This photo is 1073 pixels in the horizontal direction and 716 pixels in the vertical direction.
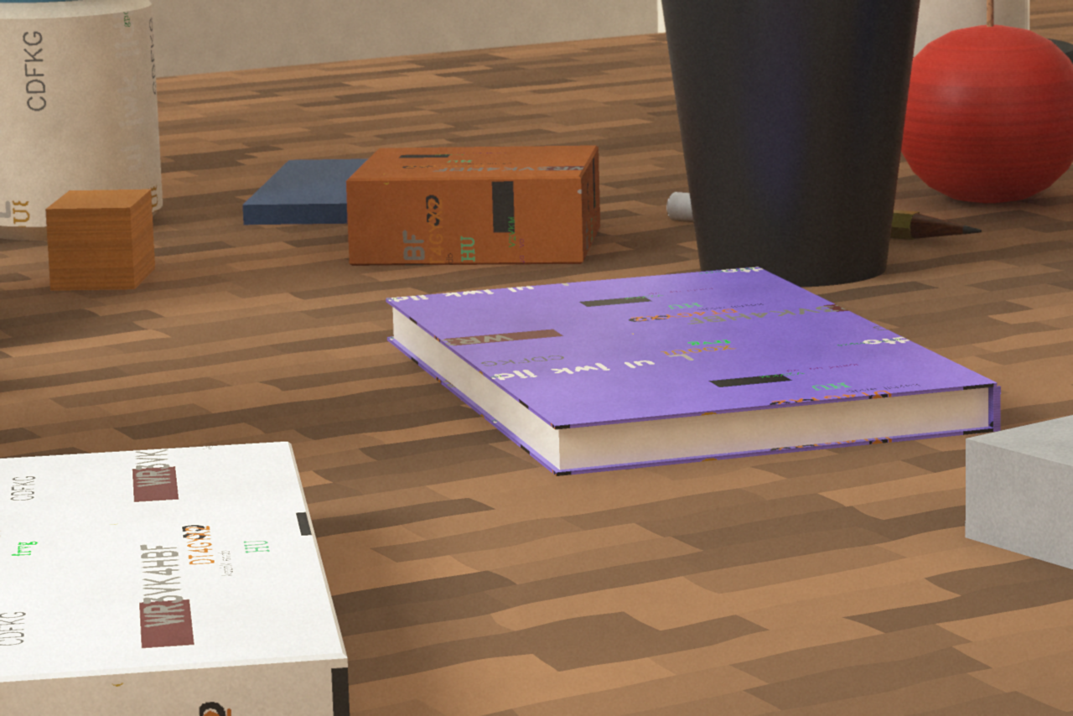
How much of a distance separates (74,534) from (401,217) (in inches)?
15.78

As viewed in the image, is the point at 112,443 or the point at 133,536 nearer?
the point at 133,536

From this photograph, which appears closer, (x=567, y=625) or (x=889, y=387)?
(x=567, y=625)

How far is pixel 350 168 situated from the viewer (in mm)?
1191

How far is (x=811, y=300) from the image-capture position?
2.927ft

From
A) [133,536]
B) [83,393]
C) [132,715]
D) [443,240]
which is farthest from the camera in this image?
[443,240]

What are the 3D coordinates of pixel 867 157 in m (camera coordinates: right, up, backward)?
(0.103, 0.063, -0.970)

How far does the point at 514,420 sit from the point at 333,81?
73.9cm

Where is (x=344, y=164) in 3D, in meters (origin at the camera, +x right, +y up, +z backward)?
(-0.074, 0.075, -1.202)

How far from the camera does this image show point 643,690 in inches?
23.41

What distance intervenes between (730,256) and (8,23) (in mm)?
275

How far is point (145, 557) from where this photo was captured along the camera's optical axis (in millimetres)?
621

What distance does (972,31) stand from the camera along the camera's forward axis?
110.4cm

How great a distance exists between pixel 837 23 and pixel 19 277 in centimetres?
28.5

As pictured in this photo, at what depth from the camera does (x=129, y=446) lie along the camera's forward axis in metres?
0.797

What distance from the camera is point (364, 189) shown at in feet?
3.370

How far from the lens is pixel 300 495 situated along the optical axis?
66.4 centimetres
